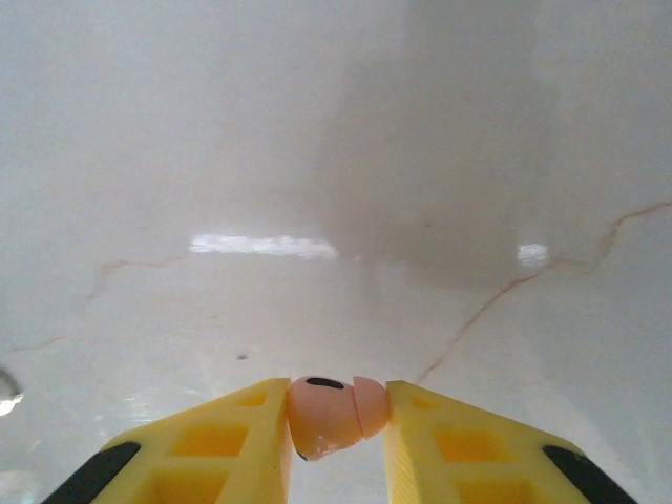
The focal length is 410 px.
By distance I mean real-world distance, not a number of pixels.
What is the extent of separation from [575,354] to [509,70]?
0.251 ft

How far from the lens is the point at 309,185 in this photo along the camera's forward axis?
0.325 ft

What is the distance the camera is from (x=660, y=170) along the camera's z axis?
0.263 ft

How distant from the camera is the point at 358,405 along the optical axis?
0.084m

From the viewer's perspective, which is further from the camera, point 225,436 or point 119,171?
point 119,171

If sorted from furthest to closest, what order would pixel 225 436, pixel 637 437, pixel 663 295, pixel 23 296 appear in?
pixel 23 296 → pixel 637 437 → pixel 663 295 → pixel 225 436

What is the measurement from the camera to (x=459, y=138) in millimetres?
85

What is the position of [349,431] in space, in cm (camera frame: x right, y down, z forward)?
(0.3, 3.7, 8.4)

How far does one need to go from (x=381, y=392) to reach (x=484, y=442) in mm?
23

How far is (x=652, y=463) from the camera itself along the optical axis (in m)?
0.126

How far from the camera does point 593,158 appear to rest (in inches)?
3.21

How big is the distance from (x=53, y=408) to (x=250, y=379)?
11.9 centimetres

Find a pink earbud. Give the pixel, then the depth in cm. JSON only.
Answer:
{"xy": [328, 417], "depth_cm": 8.4}

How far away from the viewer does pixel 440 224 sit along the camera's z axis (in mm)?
97

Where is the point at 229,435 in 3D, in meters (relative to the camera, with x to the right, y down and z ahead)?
(-0.018, 0.032, 0.071)

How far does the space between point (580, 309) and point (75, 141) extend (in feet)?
0.445

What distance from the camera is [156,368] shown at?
6.13 inches

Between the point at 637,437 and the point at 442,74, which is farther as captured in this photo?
the point at 637,437
